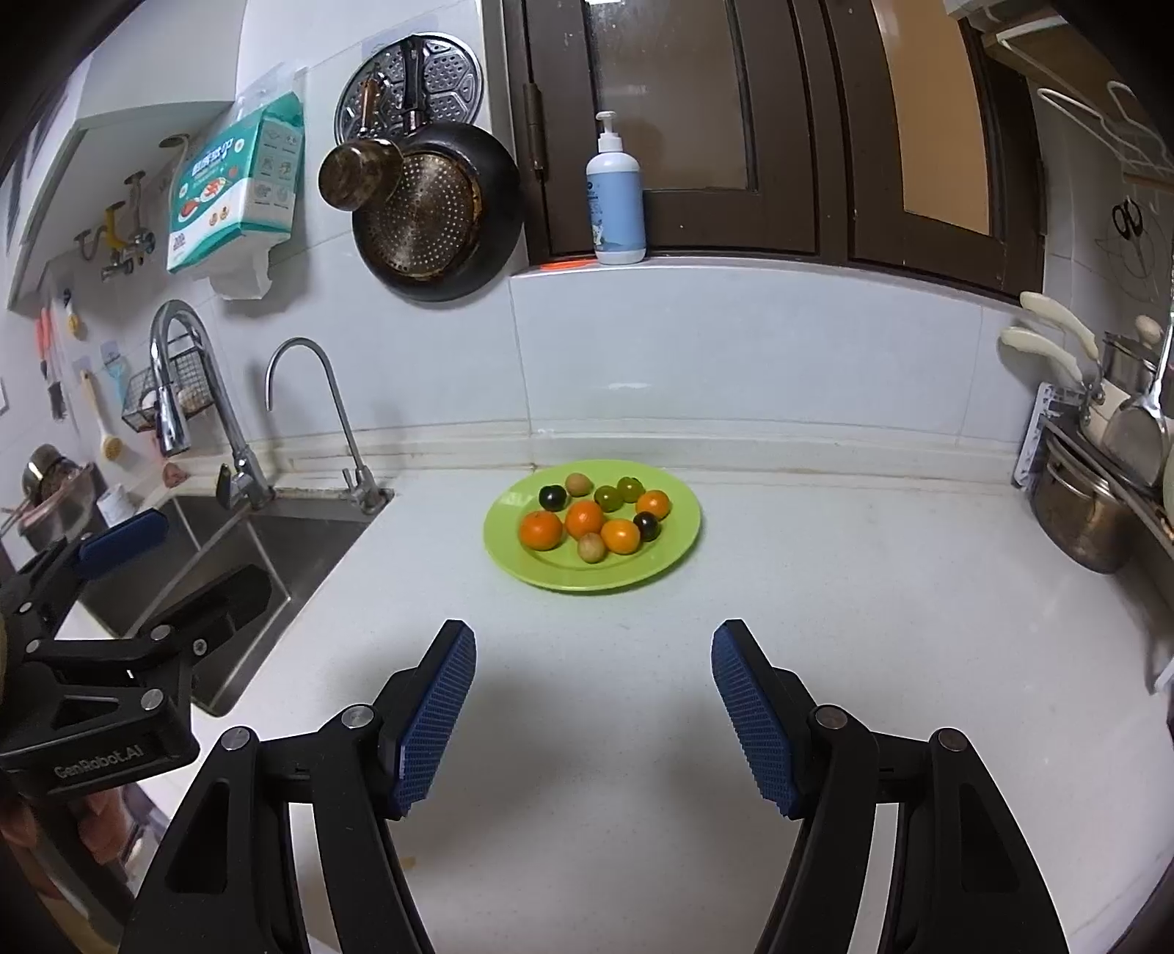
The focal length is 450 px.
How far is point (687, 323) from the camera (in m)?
0.466
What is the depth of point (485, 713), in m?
0.294
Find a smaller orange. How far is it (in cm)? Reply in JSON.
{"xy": [621, 538], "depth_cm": 41.0}
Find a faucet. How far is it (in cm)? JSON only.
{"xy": [246, 481], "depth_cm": 58.3}
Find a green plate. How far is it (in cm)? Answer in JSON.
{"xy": [556, 568], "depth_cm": 40.5}
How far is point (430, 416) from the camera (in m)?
0.591
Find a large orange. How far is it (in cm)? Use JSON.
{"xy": [585, 518], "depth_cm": 42.5}
